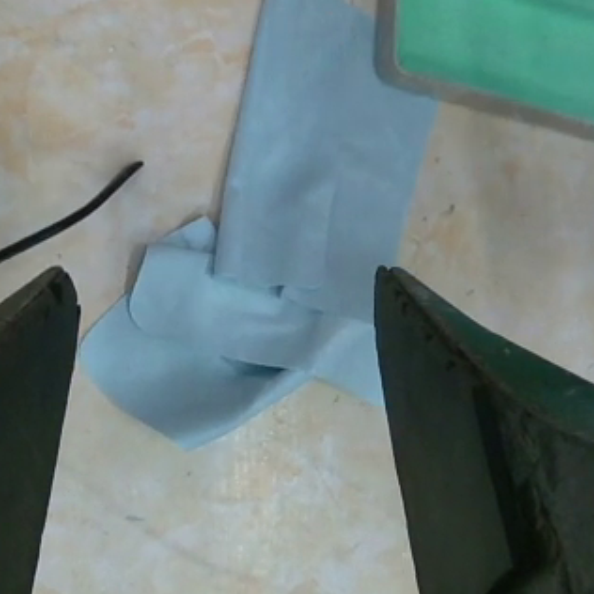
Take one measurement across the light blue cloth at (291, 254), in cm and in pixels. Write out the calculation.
Physical span ≈ 17.2 cm
Endpoints: (194, 447), (379, 81)
Apparent span = √((379 - 194)² + (447 - 81)²) = 410 px
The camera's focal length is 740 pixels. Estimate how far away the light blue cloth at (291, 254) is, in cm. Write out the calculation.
Depth = focal length · physical span / apparent span = 740 · 17.2 / 410 = 31.0 cm
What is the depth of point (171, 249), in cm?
27.8
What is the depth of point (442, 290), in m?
0.321
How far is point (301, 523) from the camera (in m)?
0.283
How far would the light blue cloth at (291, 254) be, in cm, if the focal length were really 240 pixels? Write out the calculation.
Depth = focal length · physical span / apparent span = 240 · 17.2 / 410 = 10.1 cm
